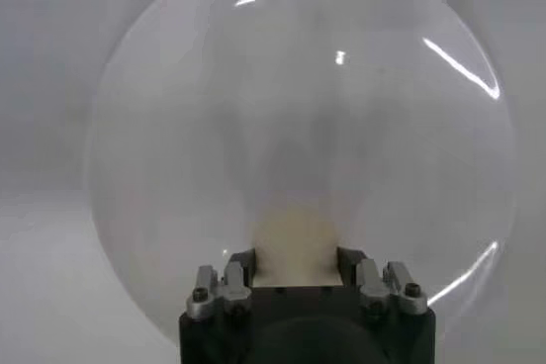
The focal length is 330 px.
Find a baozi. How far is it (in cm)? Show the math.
Pixel: (297, 235)
Edges: (253, 247), (337, 245)
Size in the image = sqrt((337 - 253)^2 + (247 - 245)^2) = 84 px
Physical size ≈ 6.1 cm
Depth = focal length * physical size / size in the image = 330 * 6.1 / 84 = 24.0 cm
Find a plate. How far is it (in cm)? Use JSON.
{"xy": [297, 119], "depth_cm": 25.5}
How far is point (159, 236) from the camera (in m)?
0.25
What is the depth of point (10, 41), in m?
0.25
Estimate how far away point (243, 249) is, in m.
0.25
